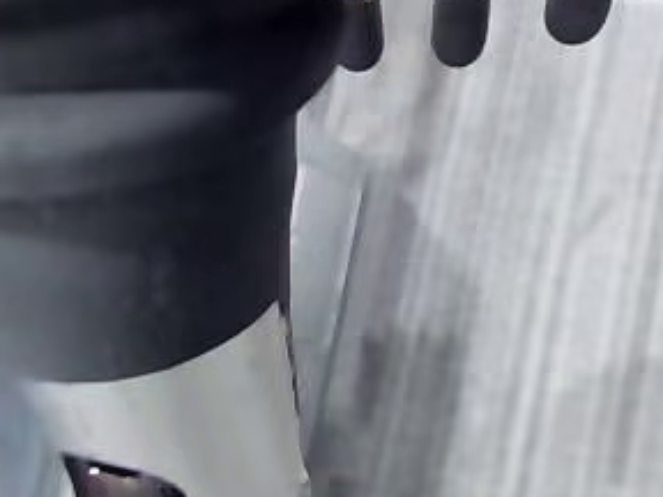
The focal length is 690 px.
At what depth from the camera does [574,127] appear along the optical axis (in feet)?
1.94

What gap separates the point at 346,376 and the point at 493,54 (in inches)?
13.21

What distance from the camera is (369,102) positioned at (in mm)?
707

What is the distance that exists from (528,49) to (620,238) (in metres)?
0.20

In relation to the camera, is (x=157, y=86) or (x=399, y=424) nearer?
(x=157, y=86)

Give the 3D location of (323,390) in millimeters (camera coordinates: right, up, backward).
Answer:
(-6, -128, -640)

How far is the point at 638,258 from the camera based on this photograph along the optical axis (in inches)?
21.37

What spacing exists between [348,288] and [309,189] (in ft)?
0.34

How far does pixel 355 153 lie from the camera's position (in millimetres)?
703

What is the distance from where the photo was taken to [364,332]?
65.4 cm

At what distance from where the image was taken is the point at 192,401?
0.208 ft

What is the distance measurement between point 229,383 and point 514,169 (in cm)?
57.9

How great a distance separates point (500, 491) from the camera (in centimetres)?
56.3

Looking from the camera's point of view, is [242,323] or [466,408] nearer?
[242,323]

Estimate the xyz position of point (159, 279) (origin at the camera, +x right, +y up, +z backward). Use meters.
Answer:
(-0.014, -0.002, -0.059)

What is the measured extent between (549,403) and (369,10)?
476 millimetres

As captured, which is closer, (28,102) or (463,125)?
(28,102)

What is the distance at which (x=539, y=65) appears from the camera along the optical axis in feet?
2.03

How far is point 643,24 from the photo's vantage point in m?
0.58

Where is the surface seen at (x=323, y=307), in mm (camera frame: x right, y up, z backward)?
(-6, -50, -605)
